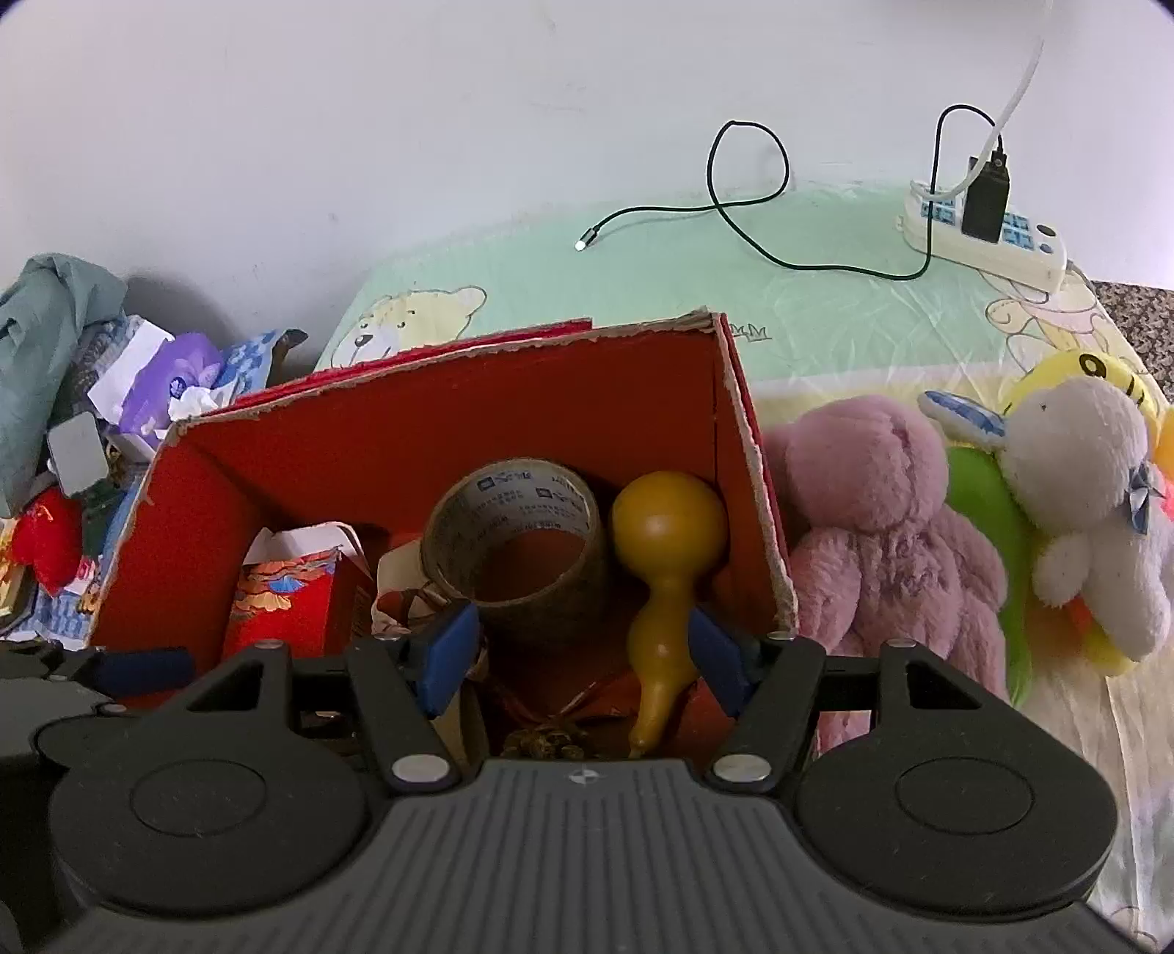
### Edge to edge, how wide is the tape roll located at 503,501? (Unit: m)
Roughly 0.085 m.

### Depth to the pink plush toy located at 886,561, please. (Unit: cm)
That's 15.4 cm.

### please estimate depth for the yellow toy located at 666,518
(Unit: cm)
About 24.1 cm.

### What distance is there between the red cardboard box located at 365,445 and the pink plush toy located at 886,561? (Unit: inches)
9.3 in

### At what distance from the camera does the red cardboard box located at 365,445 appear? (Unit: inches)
Around 10.2 in.

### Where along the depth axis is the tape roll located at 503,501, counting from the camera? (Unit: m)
Looks like 0.288 m.

